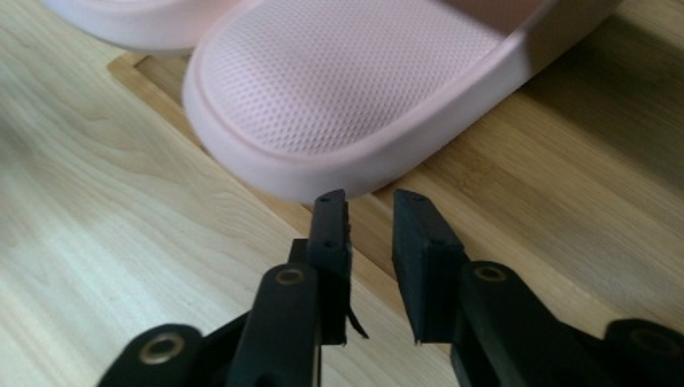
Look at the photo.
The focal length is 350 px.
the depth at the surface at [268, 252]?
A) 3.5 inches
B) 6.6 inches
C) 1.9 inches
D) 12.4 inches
D
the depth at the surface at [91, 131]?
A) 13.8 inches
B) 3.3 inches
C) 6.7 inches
A
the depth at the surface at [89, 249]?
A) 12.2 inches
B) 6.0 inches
A
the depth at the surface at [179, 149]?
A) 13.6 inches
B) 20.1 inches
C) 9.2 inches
A
